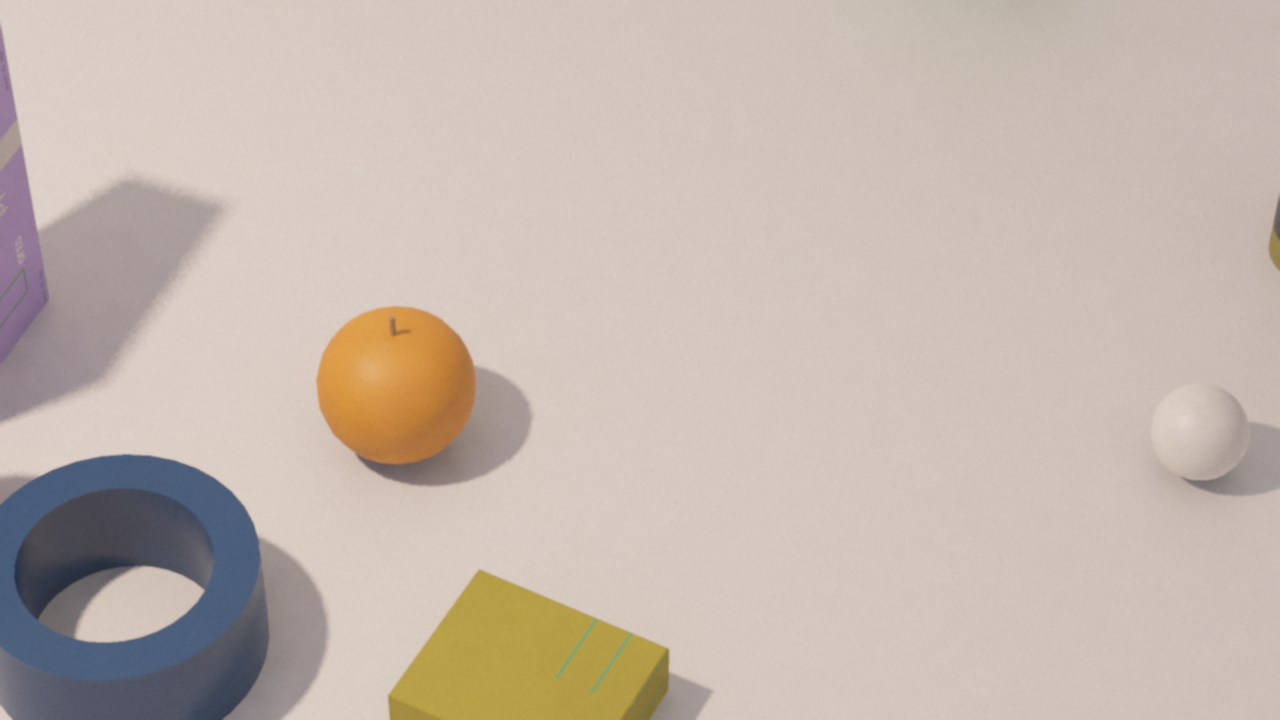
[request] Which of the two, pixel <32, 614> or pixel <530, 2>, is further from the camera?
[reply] Pixel <530, 2>
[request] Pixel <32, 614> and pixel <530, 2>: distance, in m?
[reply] Around 0.42 metres
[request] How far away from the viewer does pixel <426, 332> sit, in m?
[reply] Around 1.32 metres
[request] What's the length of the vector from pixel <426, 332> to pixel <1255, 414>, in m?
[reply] Around 0.35 metres
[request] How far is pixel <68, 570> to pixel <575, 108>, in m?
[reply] Around 0.34 metres
